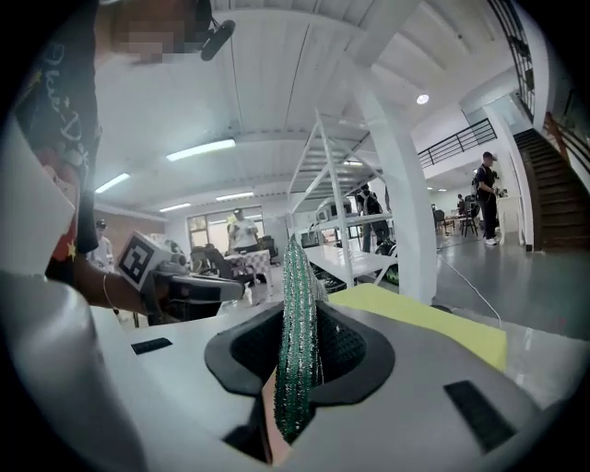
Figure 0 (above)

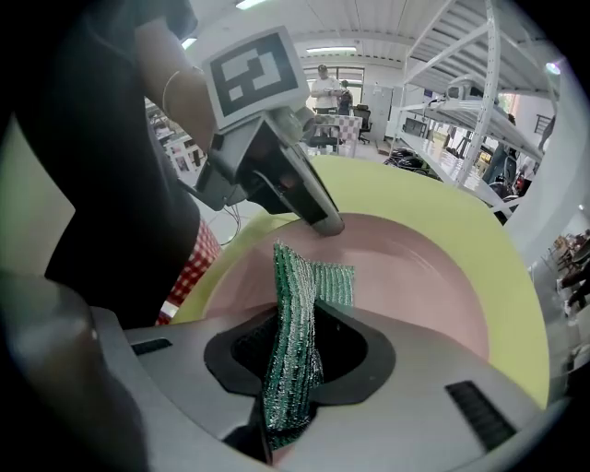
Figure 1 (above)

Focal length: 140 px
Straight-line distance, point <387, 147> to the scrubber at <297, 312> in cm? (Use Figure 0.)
127.9 cm
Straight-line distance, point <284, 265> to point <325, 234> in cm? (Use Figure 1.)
6.4 cm
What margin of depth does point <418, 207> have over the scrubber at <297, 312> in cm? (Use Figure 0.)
71.3 cm
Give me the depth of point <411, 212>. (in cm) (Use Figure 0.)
81.6 cm
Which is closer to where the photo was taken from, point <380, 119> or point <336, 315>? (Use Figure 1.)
point <336, 315>
